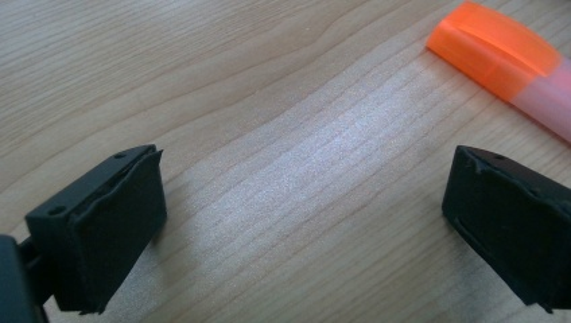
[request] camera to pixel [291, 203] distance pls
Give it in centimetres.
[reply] 9.7 cm.
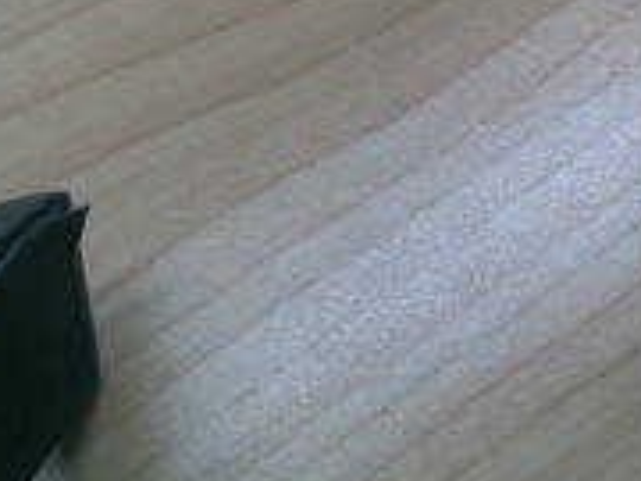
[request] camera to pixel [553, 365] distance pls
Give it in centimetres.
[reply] 9.3 cm.
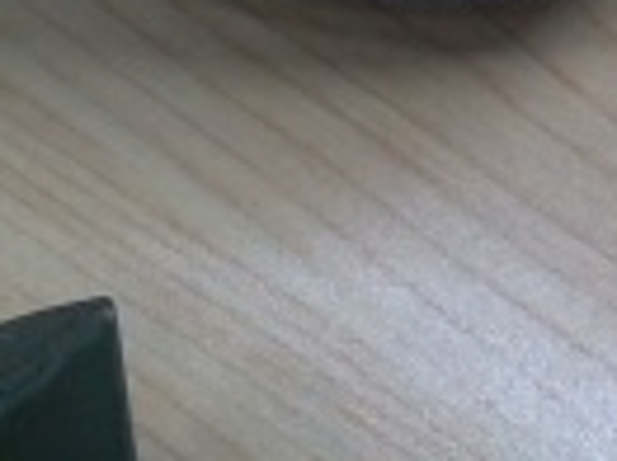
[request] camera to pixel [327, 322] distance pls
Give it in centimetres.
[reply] 10.7 cm.
